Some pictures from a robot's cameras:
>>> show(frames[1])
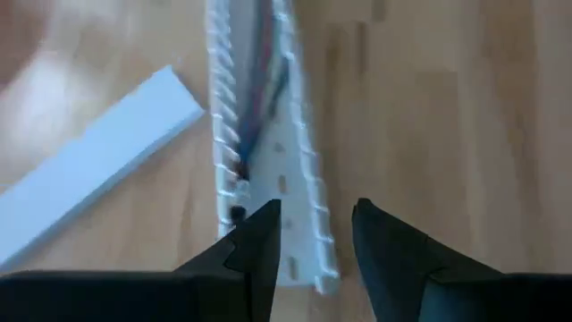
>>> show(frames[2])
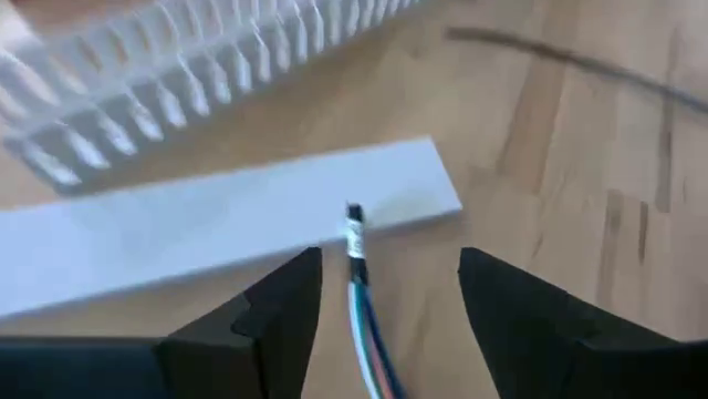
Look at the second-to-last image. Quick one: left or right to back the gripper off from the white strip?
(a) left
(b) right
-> (b) right
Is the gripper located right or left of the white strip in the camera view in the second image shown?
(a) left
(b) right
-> (b) right
